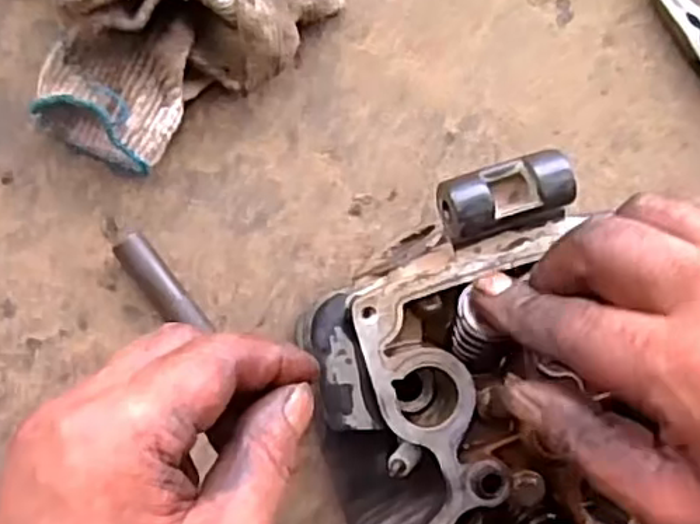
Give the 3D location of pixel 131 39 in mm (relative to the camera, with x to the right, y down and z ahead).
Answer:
(-101, -101, 363)

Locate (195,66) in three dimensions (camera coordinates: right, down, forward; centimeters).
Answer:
(-7.4, -9.3, 38.1)

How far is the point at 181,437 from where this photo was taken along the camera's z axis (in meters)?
0.22

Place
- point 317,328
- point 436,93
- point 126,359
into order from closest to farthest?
point 126,359 → point 317,328 → point 436,93

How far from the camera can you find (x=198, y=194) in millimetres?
393

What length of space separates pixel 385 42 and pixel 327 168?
70 mm

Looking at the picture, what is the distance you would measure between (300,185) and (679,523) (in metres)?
0.23

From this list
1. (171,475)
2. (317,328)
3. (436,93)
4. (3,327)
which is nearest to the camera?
(171,475)

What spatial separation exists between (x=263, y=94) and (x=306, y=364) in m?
0.18

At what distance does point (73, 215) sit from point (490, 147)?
0.691 ft

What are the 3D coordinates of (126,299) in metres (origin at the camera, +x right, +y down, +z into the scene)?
(-0.109, 0.018, 0.385)

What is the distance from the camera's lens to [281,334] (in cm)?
39.7

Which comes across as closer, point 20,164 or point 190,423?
point 190,423

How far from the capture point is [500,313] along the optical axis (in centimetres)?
29.9

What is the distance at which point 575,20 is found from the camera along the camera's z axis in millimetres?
430

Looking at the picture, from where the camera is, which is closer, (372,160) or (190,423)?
(190,423)

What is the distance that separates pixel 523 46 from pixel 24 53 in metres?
0.25

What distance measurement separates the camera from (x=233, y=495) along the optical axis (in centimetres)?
23.5

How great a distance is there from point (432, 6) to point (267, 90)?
0.313 ft

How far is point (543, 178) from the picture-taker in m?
0.32

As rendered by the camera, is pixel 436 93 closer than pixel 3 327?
No

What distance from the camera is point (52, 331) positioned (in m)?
0.38

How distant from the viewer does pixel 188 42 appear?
0.37m
